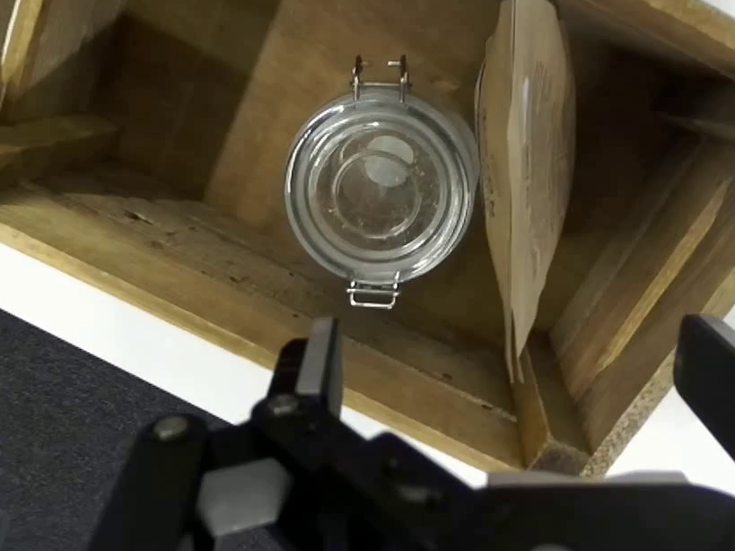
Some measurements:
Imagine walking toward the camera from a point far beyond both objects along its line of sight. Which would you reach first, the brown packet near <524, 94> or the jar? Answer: the jar
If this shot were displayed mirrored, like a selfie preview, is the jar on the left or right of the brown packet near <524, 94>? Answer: right
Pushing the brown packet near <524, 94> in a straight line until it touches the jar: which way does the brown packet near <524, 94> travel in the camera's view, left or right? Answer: left
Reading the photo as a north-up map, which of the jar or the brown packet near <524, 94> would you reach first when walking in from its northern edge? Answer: the brown packet
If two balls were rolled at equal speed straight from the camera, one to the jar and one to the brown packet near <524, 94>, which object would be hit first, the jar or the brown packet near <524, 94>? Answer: the brown packet
